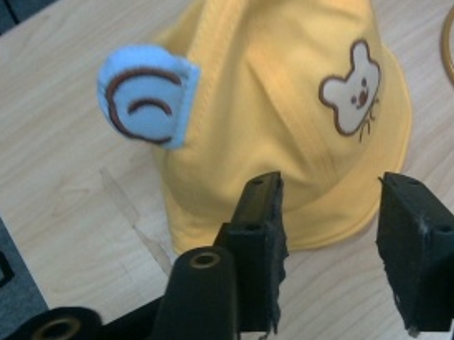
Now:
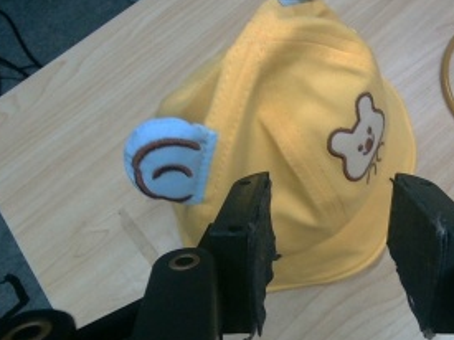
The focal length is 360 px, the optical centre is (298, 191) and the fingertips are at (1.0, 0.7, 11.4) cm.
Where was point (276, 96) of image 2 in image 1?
[265, 37]
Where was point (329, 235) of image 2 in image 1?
[318, 194]
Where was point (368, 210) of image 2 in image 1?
[360, 173]
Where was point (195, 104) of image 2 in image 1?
[178, 38]
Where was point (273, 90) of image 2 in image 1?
[262, 30]
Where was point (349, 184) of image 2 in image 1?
[340, 138]
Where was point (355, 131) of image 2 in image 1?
[349, 80]
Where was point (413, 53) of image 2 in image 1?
[413, 19]
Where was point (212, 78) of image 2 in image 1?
[196, 8]
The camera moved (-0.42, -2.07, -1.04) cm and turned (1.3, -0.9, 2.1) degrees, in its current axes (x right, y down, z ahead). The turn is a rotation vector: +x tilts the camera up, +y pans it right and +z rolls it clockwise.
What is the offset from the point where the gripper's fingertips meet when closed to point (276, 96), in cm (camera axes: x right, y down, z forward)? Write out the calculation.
In image 1: (265, 37)
Lens distortion: small
With the camera's turn undone = (265, 37) rotated by (-1.3, 0.9, -2.1) degrees = (266, 48)
Parallax in y = 48 - 96 = -48 px
Pixels from centre = 48 - 191 = -143 px
Depth = (focal length · move down - pixels from centre · move ahead) / parallax = (360 · (-2.07) - (-143) · (-1.04)) / (-48) = (-745.2 - 148.72) / (-48) = -893.92 / (-48) = 18.6 cm
Right of the camera = (x - centre x) · depth / focal length = (276 - 298) · 18.6 / 360 = -1.1 cm
Down from the camera = (y - centre y) · depth / focal length = (96 - 191) · 18.6 / 360 = -4.9 cm
Offset = (right, down, depth) - fingertips = (-1.1, -4.9, 18.6) - (1.0, 0.7, 11.4) = (-2.1, -5.6, 7.2) cm
Is that point where the fingertips would close? no
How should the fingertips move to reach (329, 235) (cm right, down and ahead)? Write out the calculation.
In image 1: (318, 194)
Lens distortion: small
With the camera's turn undone = (318, 194) rotated by (-1.3, 0.9, -2.1) degrees = (324, 201)
Parallax in y = 201 - 235 = -34 px
Pixels from centre = 201 - 191 = 10 px
Depth = (focal length · move down - pixels from centre · move ahead) / parallax = (360 · (-2.07) - 10 · (-1.04)) / (-34) = (-745.2 - (-10.4)) / (-34) = -734.8 / (-34) = 21.6 cm
Right of the camera = (x - centre x) · depth / focal length = (329 - 298) · 21.6 / 360 = 1.9 cm
Down from the camera = (y - centre y) · depth / focal length = (235 - 191) · 21.6 / 360 = 2.6 cm
Offset = (right, down, depth) - fingertips = (1.9, 2.6, 21.6) - (1.0, 0.7, 11.4) = (0.9, 1.9, 10.2) cm
Is that point where the fingertips would close? no
